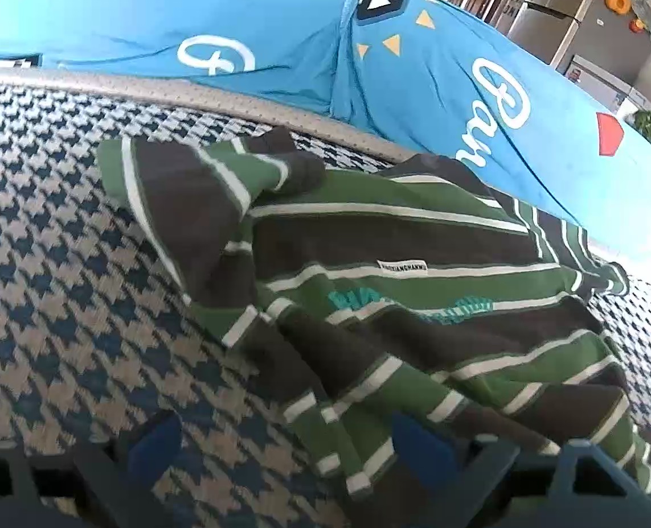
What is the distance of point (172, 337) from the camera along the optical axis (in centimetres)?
19.3

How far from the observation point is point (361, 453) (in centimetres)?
17.4

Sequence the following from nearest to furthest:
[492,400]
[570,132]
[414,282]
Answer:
[492,400], [414,282], [570,132]

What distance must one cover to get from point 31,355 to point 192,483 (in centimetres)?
9.4

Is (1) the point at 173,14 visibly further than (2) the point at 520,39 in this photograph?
No

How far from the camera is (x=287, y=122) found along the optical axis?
1.253ft

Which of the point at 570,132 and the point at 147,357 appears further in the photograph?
the point at 570,132

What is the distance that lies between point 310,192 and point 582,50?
2370 millimetres

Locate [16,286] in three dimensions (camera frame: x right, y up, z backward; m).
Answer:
(-0.158, -0.007, -0.177)

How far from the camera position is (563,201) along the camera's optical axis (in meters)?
0.47

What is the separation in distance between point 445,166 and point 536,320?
0.481 ft

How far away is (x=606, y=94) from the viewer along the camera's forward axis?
1.54m

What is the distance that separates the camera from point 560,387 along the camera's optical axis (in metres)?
0.21

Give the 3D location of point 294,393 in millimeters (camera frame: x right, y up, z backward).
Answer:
(-13, -58, -183)

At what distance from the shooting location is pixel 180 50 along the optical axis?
0.36m

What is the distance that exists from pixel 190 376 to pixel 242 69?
0.31m

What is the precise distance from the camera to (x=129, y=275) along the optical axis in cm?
20.8

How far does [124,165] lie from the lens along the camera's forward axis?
8.80 inches

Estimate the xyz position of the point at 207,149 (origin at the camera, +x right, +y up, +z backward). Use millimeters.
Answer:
(-79, 80, -278)

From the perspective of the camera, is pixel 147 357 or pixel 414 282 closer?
pixel 147 357

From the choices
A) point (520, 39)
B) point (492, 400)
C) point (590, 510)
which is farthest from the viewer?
point (520, 39)

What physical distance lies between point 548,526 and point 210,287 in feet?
0.57

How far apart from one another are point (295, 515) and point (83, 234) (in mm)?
188
